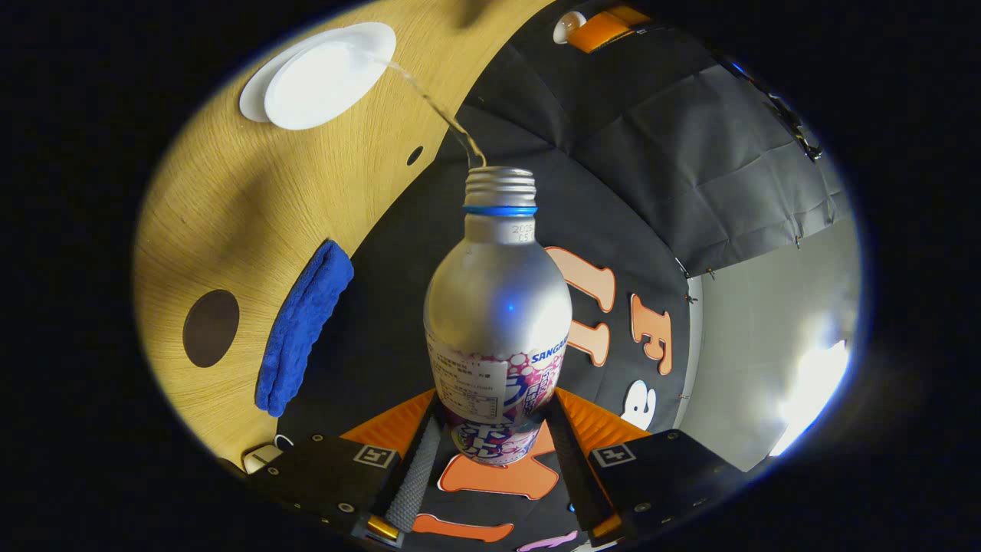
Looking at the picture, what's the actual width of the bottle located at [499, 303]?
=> The bottle located at [499, 303]: about 5.2 cm.
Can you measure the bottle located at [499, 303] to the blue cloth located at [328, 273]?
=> Roughly 32.8 cm in a straight line.
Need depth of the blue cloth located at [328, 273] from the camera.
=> 29.7 cm from the camera.
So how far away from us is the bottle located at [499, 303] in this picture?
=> About 7.4 cm.
